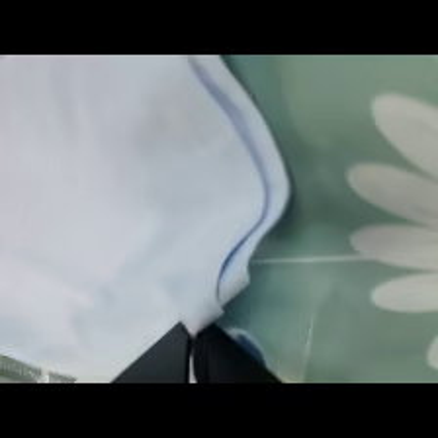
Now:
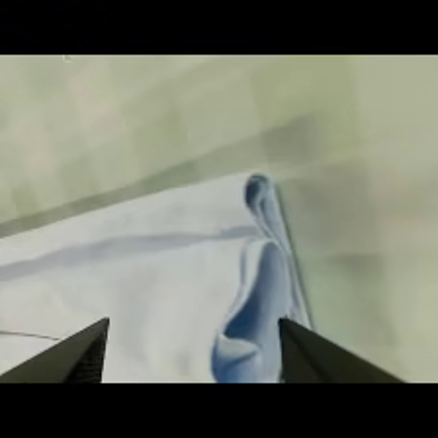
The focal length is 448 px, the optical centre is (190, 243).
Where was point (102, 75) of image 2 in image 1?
out of view
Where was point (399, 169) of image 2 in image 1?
out of view
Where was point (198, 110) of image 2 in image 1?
out of view
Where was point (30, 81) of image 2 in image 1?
out of view
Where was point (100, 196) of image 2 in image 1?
out of view
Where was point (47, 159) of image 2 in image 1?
out of view
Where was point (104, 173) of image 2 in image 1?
out of view
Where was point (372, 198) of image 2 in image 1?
out of view
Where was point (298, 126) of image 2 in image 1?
out of view
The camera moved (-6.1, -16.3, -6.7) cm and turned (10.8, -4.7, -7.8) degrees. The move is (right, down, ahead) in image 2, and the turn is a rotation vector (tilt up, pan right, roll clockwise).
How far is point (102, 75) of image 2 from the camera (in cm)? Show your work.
Match in image 1: out of view, so can't triangulate
Estimated depth: about 23.9 cm
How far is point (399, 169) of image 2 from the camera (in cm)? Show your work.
Match in image 1: out of view, so can't triangulate
Estimated depth: about 15.6 cm
